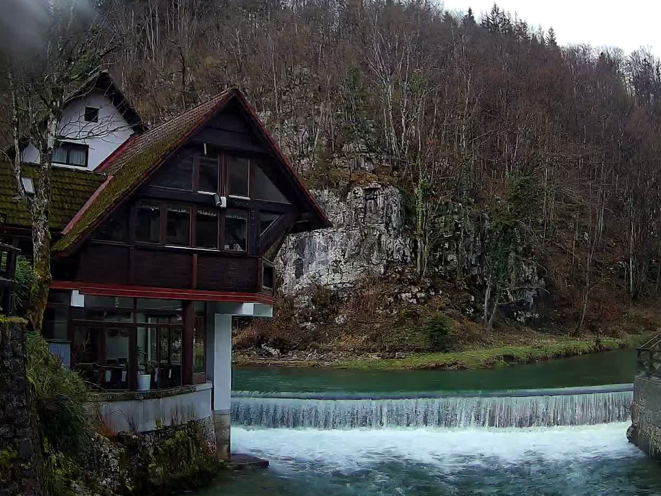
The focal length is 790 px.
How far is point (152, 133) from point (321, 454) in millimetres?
10775

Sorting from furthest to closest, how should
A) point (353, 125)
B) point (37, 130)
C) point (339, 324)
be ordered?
point (353, 125) → point (339, 324) → point (37, 130)

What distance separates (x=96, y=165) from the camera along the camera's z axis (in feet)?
86.5

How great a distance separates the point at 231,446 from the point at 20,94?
36.3ft

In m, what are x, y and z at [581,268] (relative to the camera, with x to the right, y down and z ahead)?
(19.95, 1.62, 63.35)

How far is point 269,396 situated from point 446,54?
4767 centimetres

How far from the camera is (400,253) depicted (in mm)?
50759

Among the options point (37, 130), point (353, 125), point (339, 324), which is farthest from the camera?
point (353, 125)

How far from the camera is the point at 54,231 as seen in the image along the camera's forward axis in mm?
19620

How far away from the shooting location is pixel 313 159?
56595mm

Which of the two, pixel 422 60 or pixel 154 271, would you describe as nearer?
pixel 154 271

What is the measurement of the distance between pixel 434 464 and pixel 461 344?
80.3 ft

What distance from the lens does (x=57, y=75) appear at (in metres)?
17.9

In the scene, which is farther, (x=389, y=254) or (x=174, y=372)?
(x=389, y=254)

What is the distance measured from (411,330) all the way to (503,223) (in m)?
10.1

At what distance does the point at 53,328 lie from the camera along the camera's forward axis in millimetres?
18564

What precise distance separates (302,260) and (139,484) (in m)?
33.8

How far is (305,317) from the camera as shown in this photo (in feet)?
156

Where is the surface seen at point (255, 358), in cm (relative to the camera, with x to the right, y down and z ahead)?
(-417, 616, 4430)

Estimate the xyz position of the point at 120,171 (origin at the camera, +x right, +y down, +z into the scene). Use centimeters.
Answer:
(-562, -204, 2111)

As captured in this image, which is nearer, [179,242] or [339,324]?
[179,242]

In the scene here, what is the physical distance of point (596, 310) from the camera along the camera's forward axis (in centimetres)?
5976

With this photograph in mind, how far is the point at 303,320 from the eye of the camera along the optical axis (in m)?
47.4
